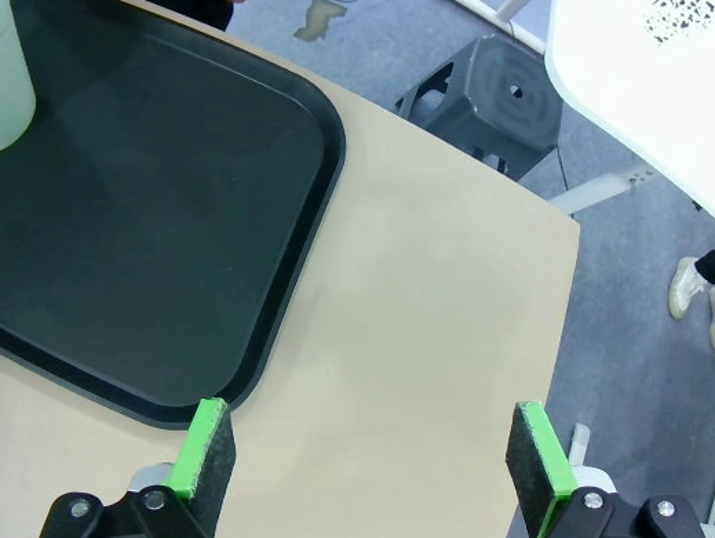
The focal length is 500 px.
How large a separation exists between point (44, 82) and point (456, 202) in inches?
13.57

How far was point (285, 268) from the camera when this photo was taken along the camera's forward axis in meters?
0.34

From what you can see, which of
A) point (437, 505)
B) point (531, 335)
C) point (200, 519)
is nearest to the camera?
point (200, 519)

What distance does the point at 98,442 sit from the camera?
28.2 cm

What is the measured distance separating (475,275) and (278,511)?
9.31 inches

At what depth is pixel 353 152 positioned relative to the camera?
37.9 cm

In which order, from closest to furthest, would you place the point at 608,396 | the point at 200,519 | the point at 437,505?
the point at 200,519, the point at 437,505, the point at 608,396

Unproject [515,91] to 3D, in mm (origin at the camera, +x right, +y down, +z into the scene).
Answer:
(365, -415, 1069)

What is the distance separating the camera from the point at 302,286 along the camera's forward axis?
1.145ft

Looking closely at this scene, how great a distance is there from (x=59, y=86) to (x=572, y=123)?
1.71 meters

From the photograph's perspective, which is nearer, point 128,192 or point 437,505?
point 128,192

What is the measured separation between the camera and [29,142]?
296mm

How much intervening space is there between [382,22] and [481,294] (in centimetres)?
133.0

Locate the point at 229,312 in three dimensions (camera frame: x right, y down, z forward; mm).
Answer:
(-86, 29, 324)

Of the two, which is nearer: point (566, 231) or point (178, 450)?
point (178, 450)

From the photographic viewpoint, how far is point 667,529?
0.238 ft

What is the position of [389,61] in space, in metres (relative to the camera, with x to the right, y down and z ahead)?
(0.092, -0.636, 1.436)

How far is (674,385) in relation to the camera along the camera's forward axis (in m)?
1.60

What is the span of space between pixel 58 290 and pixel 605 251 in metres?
1.67

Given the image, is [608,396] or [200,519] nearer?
[200,519]

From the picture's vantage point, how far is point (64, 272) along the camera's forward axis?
29.2 centimetres

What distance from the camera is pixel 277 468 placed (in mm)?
318

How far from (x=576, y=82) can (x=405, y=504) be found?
460mm
